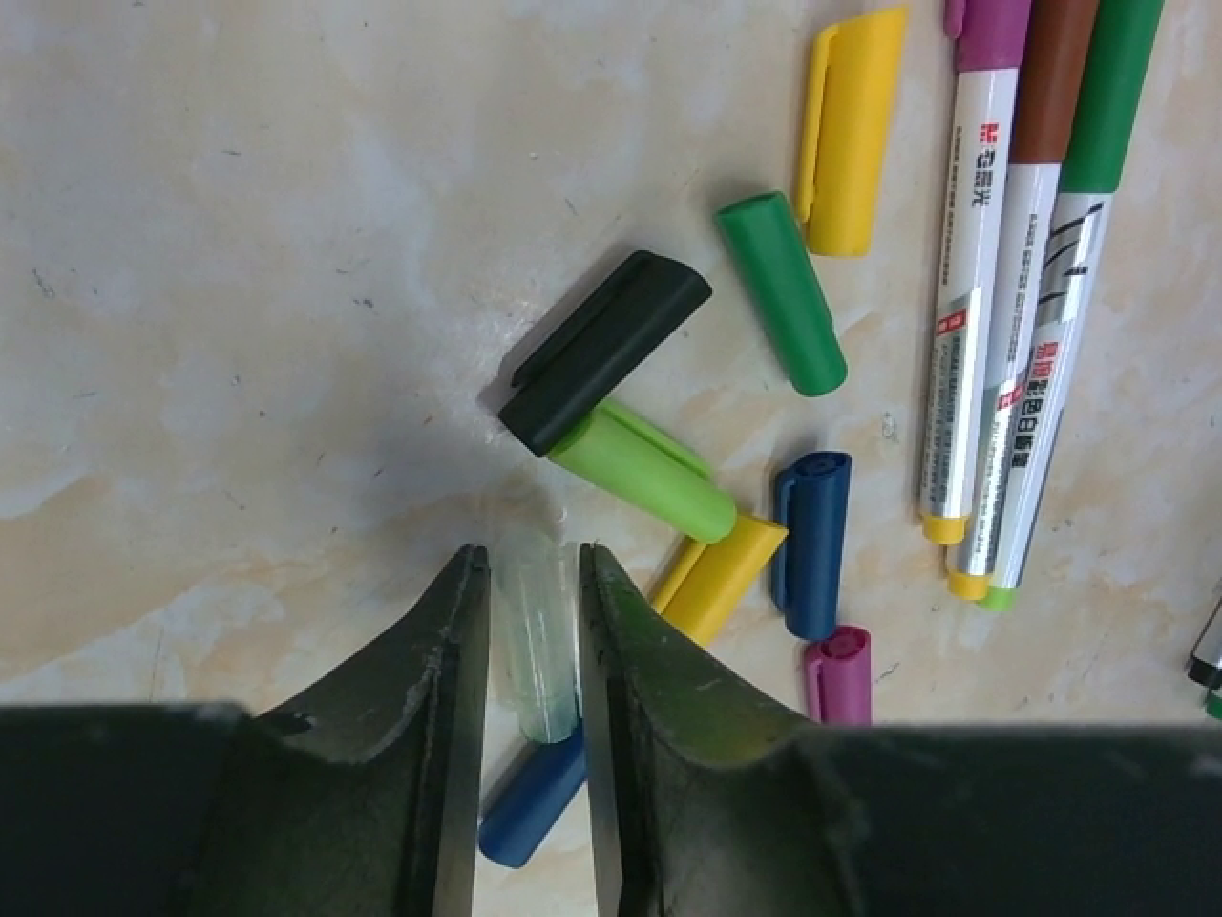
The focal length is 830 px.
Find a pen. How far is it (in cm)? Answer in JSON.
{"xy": [972, 148], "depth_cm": 15.6}
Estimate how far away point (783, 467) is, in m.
0.174
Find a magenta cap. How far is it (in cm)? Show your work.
Position in the image: (837, 658)
Edges: (804, 675), (869, 675)
Size in the image = 869 - 804 = 65 px
Actual size ~ 1.4 cm
Distance = focal length * actual size / size in the image = 830 * 1.4 / 65 = 17.9 cm
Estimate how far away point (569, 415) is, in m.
0.138
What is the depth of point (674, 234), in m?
0.147
